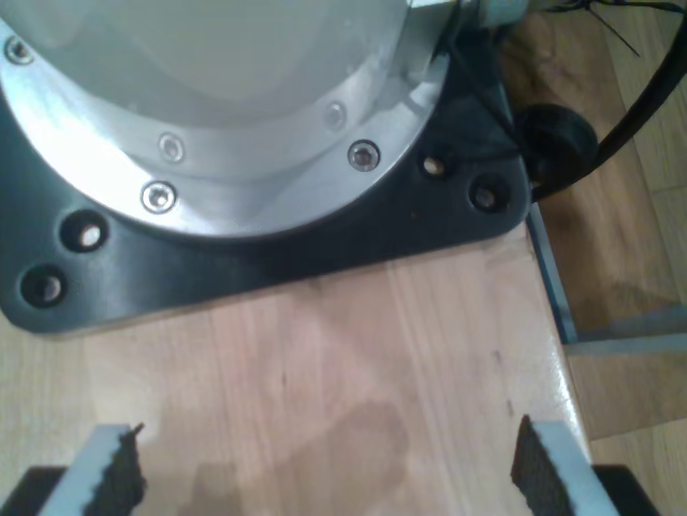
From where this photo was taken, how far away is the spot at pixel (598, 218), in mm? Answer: 916
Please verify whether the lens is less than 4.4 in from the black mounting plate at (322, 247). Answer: no
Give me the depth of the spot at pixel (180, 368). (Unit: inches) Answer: 7.1
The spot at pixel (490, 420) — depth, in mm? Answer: 185
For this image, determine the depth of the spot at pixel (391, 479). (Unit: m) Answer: 0.181
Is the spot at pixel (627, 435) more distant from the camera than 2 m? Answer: no
